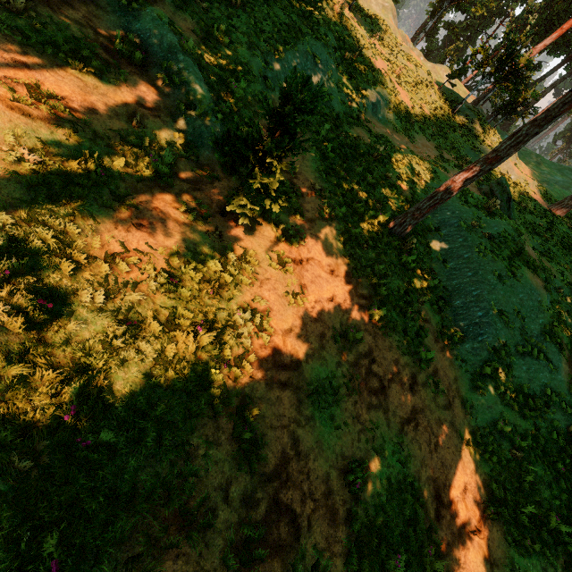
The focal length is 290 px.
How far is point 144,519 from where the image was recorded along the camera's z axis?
12.3 feet

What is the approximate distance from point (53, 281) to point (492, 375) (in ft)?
41.8

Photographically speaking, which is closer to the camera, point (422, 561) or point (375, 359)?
point (422, 561)

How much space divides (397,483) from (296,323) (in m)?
4.40

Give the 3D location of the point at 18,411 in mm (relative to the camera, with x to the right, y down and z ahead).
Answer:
(-3283, 1540, 3508)

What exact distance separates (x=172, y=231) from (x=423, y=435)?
8488 mm

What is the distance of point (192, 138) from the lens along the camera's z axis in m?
7.71

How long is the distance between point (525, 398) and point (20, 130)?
1569 centimetres

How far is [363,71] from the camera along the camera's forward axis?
55.5 ft

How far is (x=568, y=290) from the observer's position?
50.8 feet

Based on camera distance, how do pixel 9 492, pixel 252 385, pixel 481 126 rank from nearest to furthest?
pixel 9 492 < pixel 252 385 < pixel 481 126

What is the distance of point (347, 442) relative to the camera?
252 inches

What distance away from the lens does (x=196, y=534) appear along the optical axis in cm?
389

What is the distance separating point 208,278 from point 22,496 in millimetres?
4097

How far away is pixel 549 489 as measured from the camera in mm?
9023

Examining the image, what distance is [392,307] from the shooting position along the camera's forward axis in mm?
9930

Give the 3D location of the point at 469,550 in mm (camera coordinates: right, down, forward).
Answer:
(4508, 6482, 7020)

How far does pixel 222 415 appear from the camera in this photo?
4.87 metres

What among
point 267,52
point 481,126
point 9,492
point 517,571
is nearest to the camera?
point 9,492

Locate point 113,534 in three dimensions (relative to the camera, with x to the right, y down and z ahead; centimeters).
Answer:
(-209, 301, 347)

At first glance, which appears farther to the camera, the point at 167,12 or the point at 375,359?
the point at 167,12

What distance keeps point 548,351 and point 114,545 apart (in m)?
14.7

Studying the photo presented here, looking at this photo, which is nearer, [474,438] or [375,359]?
[375,359]
